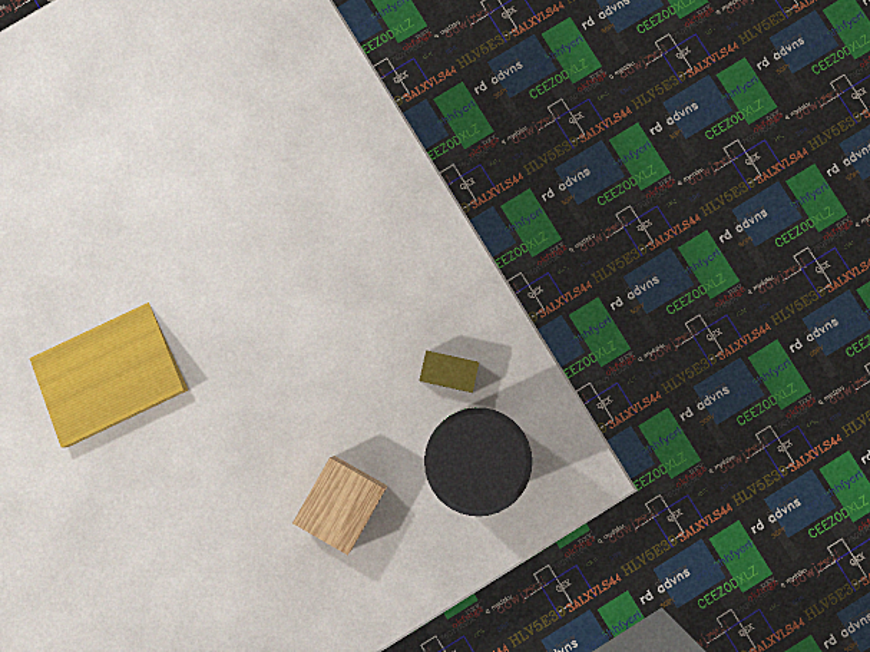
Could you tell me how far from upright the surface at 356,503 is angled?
90 deg

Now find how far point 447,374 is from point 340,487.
10.8 cm

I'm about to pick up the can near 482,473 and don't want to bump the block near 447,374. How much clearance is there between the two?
1.0 cm

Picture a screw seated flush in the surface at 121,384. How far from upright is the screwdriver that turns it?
12 deg

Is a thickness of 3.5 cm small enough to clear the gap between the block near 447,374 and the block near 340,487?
yes

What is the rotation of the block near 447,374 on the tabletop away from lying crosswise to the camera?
13 deg

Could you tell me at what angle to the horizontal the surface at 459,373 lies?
0 deg

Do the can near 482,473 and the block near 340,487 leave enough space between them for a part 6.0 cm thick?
no

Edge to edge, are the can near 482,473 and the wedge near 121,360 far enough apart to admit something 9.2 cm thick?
yes

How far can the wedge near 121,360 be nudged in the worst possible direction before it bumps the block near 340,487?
11.5 cm

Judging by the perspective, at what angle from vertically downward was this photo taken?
4 deg

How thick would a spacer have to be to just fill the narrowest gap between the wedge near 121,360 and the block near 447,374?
16.7 cm

